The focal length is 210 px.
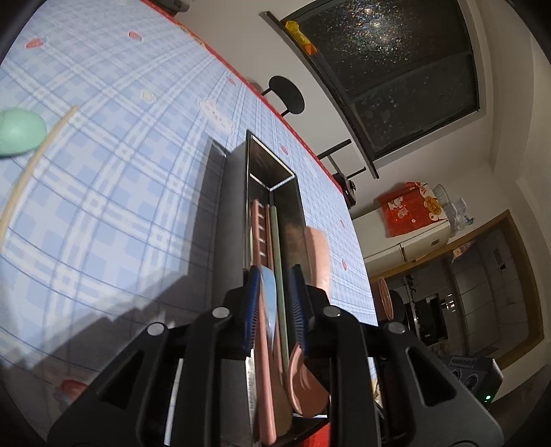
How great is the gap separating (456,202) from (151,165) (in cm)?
220.7

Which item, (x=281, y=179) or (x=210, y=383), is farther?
(x=281, y=179)

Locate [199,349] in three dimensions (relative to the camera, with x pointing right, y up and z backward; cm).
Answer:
(-2.6, -4.4, -5.9)

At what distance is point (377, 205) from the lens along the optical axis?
2035 mm

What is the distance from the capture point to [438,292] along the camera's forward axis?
2739 mm

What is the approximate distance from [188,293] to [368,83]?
5.261ft

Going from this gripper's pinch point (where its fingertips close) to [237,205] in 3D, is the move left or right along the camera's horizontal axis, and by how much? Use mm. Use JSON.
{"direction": "left", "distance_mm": 29}

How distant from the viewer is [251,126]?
1.090ft

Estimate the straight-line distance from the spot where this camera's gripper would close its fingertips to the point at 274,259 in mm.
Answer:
88

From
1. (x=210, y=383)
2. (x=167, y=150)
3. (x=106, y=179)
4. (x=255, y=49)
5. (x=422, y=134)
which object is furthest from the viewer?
(x=422, y=134)

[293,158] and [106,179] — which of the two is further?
[293,158]

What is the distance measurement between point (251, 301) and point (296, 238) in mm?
141

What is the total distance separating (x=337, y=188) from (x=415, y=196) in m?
1.431

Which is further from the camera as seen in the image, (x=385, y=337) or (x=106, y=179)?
(x=106, y=179)

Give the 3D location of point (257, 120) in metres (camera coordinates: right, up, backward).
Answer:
(-0.034, 0.190, -0.369)

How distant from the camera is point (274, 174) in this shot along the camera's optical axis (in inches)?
10.46

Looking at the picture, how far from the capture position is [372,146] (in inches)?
64.86

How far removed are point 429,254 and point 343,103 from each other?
5.491 ft

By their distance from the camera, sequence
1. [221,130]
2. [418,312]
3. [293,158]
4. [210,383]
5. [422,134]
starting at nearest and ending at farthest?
1. [210,383]
2. [221,130]
3. [293,158]
4. [422,134]
5. [418,312]

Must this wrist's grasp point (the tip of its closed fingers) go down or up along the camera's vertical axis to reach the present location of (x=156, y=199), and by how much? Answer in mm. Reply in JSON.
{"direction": "up", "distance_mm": 50}

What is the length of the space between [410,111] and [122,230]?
1927mm

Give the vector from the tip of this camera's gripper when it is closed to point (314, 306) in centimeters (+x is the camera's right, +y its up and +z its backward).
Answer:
(1.6, -0.1, 4.9)

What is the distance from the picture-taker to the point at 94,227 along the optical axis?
89mm

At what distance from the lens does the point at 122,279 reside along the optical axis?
9.4cm

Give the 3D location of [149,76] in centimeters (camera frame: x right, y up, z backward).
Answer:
(-14.1, 16.2, -16.6)

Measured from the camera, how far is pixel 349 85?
117.6 centimetres

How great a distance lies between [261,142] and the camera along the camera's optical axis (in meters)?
0.226
